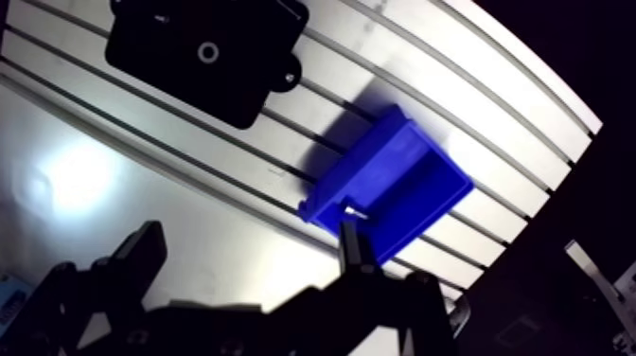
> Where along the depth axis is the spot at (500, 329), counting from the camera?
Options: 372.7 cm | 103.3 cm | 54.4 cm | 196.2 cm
196.2 cm
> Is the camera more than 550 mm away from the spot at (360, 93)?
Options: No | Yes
No
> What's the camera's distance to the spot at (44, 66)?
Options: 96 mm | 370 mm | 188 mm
370 mm
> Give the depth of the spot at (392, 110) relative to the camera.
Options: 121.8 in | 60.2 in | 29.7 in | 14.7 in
14.7 in
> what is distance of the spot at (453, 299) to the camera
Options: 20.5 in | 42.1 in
20.5 in
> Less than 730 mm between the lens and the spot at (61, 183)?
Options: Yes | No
Yes
